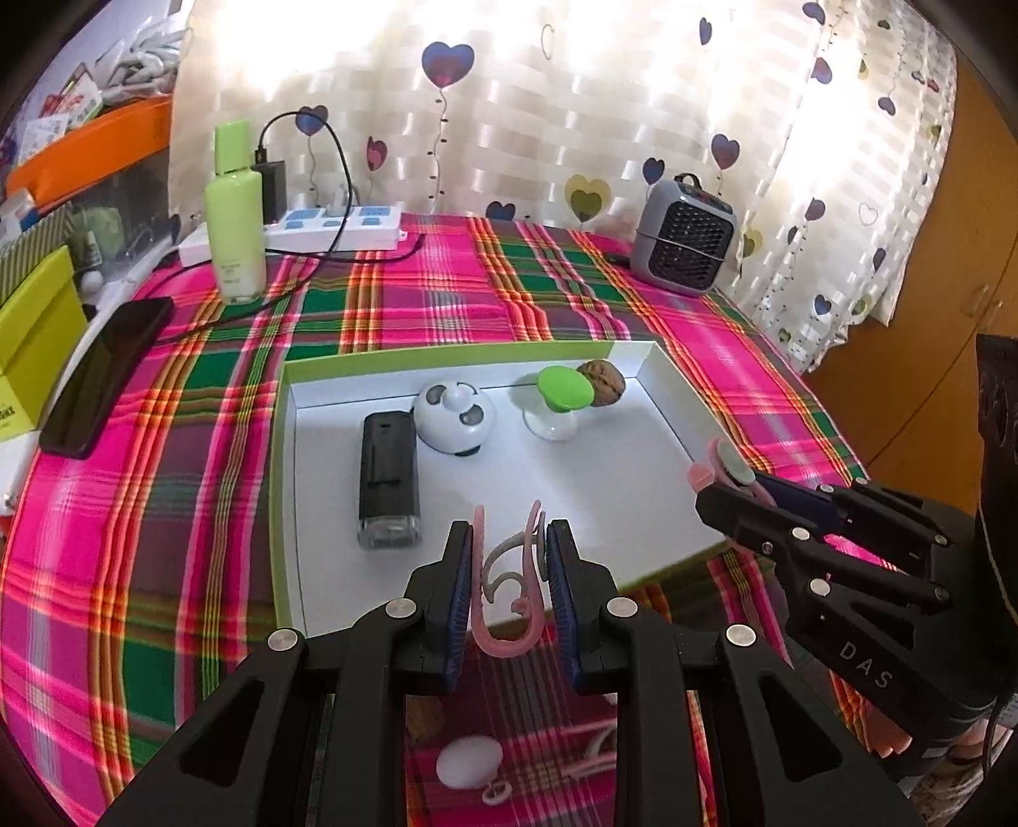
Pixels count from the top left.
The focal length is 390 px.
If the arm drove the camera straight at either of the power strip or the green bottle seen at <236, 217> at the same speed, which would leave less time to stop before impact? the green bottle
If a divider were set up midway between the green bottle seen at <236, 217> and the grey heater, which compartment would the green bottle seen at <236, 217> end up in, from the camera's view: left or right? left
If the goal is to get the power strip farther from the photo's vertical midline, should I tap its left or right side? right
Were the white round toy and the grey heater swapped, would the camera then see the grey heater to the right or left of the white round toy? left
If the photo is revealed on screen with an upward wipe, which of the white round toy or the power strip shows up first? the white round toy
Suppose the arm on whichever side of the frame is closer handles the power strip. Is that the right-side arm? no
